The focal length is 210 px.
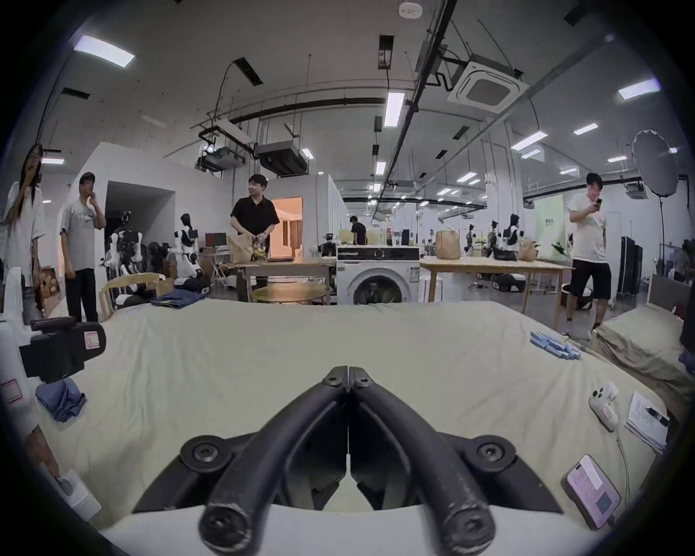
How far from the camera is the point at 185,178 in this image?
3.69 metres

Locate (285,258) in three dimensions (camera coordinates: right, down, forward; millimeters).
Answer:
(-528, -163, 1695)

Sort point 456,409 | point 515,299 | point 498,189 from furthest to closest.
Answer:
point 498,189, point 515,299, point 456,409

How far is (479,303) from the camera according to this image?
95.9 centimetres

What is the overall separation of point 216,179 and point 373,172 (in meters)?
5.93

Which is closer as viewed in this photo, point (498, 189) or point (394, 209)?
point (498, 189)

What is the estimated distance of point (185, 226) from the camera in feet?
9.81

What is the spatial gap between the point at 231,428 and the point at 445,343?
1.936 ft

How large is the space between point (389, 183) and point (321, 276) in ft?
24.24

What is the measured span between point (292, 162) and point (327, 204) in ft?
5.49

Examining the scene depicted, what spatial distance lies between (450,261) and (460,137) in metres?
7.69

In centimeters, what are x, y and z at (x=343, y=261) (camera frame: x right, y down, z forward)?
(-2.6, -11.1, 139.9)

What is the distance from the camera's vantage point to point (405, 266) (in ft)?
4.49

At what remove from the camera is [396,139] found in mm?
6683

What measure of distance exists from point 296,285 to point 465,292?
10.122 ft

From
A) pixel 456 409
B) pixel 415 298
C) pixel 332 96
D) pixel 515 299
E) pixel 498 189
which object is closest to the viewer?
pixel 456 409

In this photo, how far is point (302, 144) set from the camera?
677.5 centimetres

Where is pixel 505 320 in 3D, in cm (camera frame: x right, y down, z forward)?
(66.6, 17.8, 68.9)

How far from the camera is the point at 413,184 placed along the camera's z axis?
7.51 metres

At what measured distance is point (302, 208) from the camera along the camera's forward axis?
6.07 metres

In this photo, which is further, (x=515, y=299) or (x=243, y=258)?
(x=515, y=299)

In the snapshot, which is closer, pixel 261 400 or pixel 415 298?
pixel 261 400

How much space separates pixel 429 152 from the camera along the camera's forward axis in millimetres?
7337
